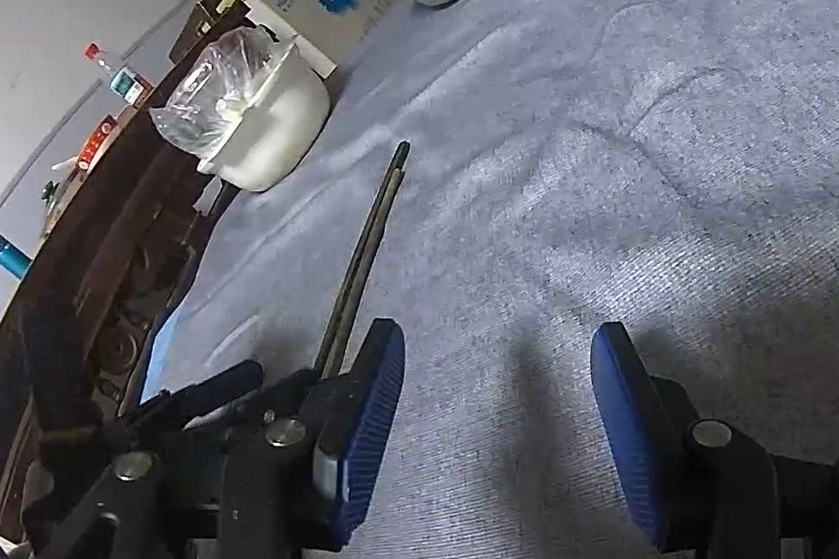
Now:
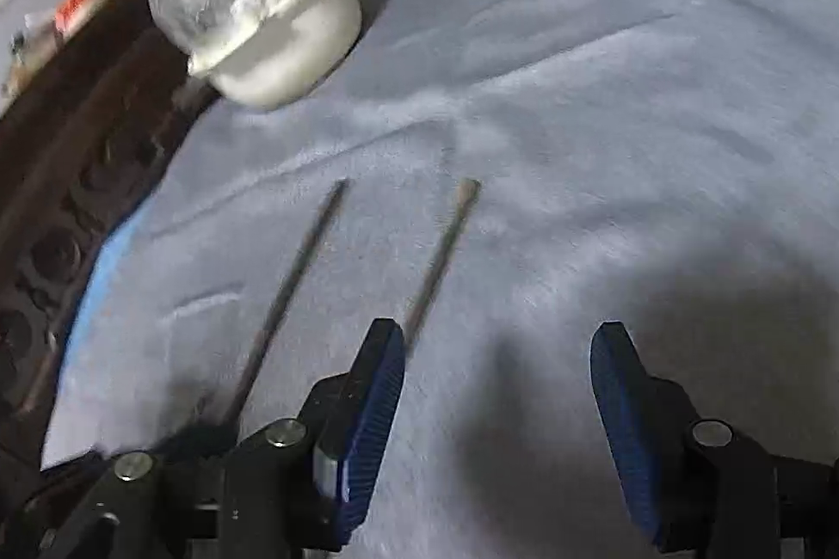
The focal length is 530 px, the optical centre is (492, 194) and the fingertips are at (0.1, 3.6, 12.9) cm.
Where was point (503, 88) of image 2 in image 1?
[419, 104]
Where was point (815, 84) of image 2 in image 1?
[619, 11]
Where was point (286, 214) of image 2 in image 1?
[288, 251]
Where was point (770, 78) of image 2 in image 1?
[588, 22]
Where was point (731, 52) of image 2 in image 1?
[567, 17]
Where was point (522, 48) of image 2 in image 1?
[434, 73]
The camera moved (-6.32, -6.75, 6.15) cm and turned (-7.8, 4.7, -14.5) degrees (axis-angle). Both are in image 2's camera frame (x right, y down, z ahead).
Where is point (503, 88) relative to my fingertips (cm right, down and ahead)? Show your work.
In image 1: (419, 104)
Lens distortion: small
With the camera's turn undone = (419, 104) rotated by (7.8, -4.7, 14.5) degrees = (407, 4)
Parallax in x = 407 - 503 = -96 px
Pixels from centre = 407 - 492 = -85 px
Depth = (focal length × move right - pixels from centre × move ahead) / parallax = (530 × (-6.32) - (-85) × 6.15) / (-96) = (-3349.6 - (-522.75)) / (-96) = -2826.85 / (-96) = 29.4 cm
Right of the camera = (x - centre x) × depth / focal length = (503 - 492) × 29.4 / 530 = 0.6 cm
Down from the camera = (y - centre y) × depth / focal length = (88 - 194) × 29.4 / 530 = -5.9 cm
From the fingertips = (right, down, depth) - fingertips = (0.6, -5.9, 29.4) - (0.1, 3.6, 12.9) = (0.5, -9.5, 16.5) cm
Between the fingers? no
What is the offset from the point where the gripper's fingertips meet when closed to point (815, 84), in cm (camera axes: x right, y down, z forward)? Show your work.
In image 1: (619, 11)
Lens distortion: too large to triangulate
Depth by eye ≈ 19.0 cm
Right of the camera ≈ 13.6 cm
Down from the camera ≈ -4.6 cm
From the fingertips = (right, down, depth) - fingertips = (13.6, -4.6, 19.0) - (0.1, 3.6, 12.9) = (13.5, -8.2, 6.1) cm
Between the fingers? no
